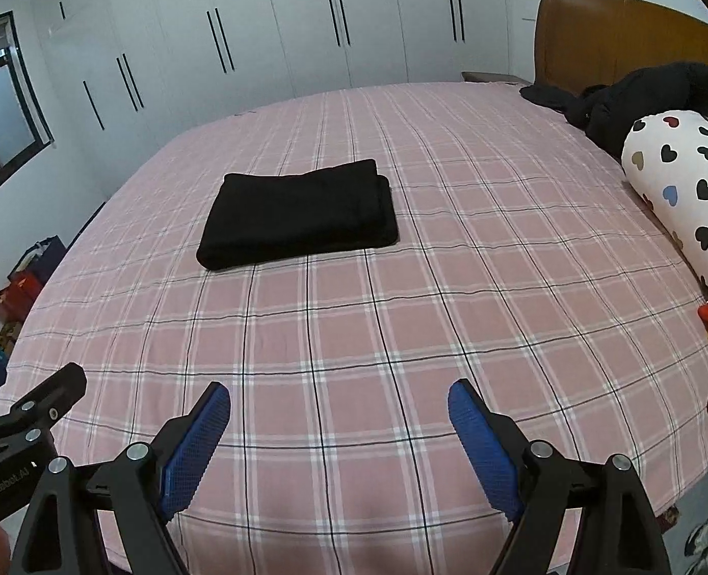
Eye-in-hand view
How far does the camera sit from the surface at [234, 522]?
28.9 cm.
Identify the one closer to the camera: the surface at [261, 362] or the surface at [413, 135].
The surface at [261, 362], it seems.
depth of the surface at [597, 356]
Its depth is about 37.1 cm.
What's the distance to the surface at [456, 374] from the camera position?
It's 39.2 cm away.
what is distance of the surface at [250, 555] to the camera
Close to 25.7 cm.
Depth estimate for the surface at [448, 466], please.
About 31.9 cm.
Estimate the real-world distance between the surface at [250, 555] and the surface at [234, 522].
Looks like 4.9 cm.
